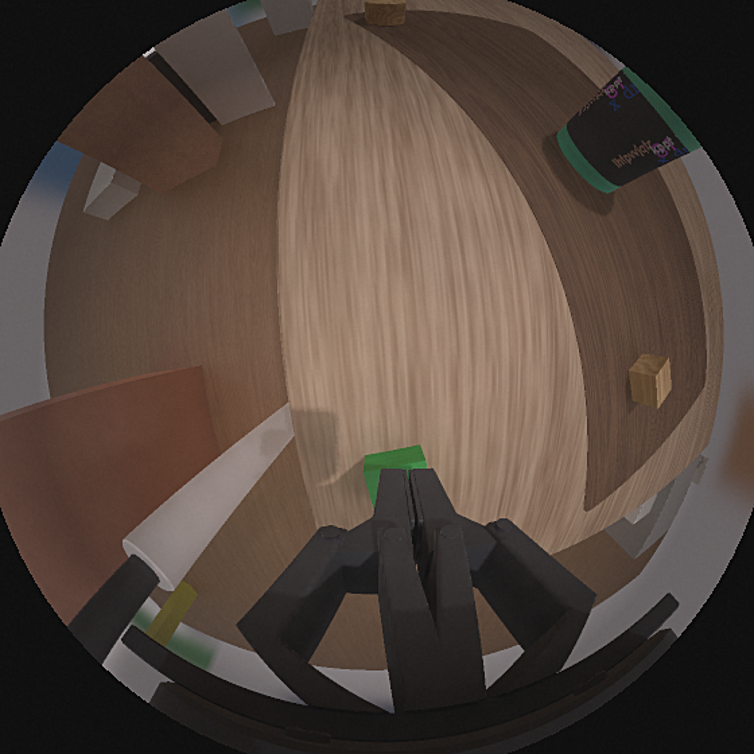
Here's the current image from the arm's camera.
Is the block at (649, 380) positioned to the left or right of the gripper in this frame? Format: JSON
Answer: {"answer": "right"}
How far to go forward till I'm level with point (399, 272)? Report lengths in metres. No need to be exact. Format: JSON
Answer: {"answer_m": 0.03}
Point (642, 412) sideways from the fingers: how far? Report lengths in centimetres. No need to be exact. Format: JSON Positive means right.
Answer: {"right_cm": 21}
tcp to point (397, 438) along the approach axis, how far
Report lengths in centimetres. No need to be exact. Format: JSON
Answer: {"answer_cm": 3}
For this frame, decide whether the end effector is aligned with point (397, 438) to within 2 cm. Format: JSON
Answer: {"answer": true}
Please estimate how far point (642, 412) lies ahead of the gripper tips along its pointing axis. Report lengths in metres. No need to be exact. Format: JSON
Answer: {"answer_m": 0.04}
